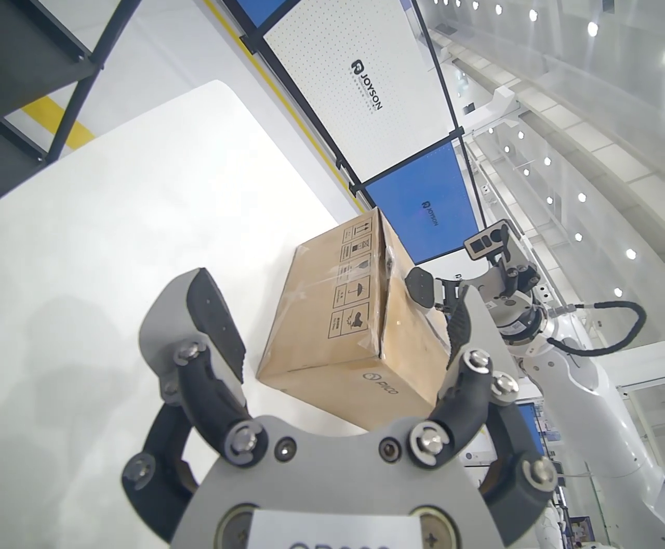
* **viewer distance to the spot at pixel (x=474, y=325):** 0.096 m
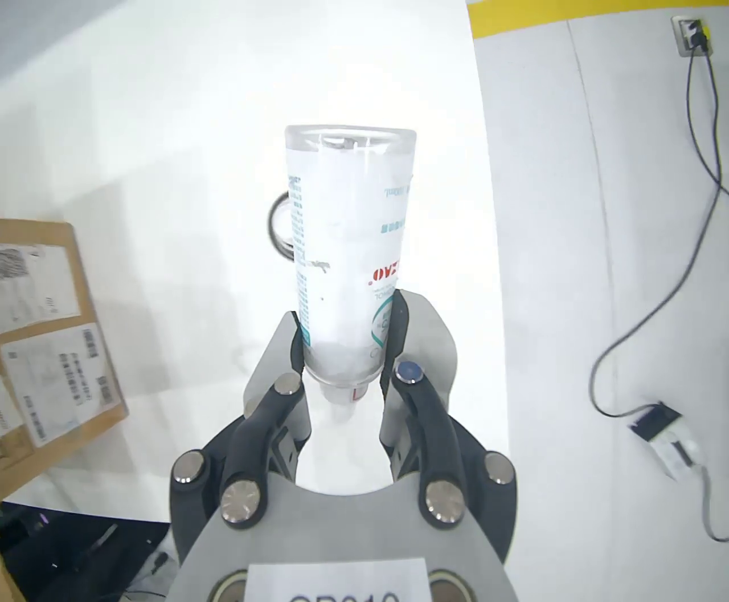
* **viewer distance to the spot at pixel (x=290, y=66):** 0.232 m
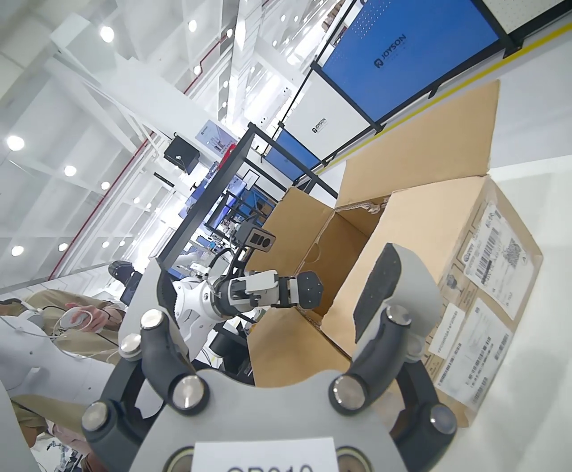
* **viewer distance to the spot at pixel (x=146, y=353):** 0.066 m
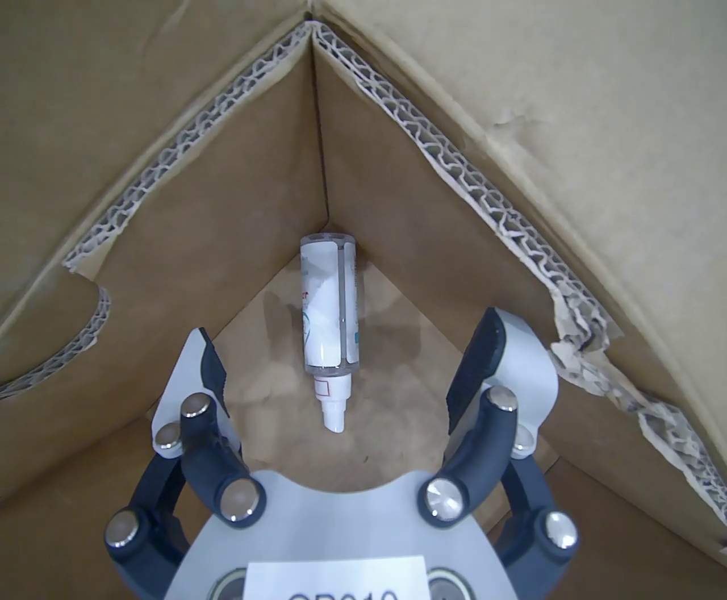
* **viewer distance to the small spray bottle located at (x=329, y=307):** 0.176 m
